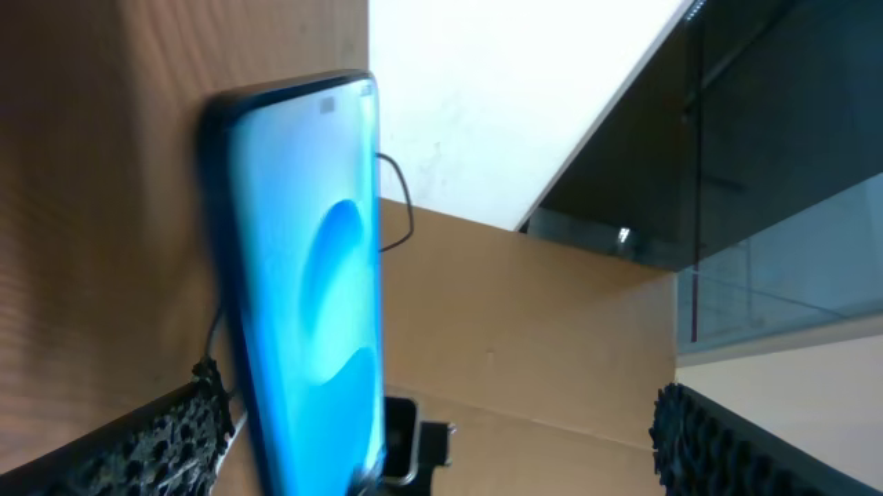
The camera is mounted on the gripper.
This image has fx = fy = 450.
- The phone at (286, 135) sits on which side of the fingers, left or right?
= left
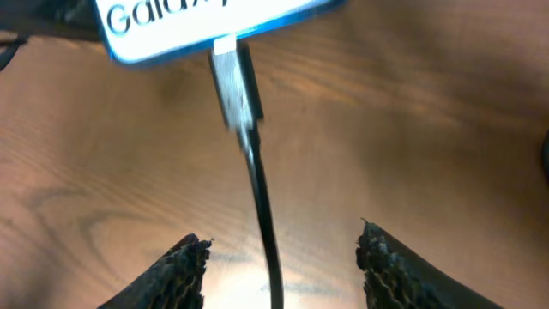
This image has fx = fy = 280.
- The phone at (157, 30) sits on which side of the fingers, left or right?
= left
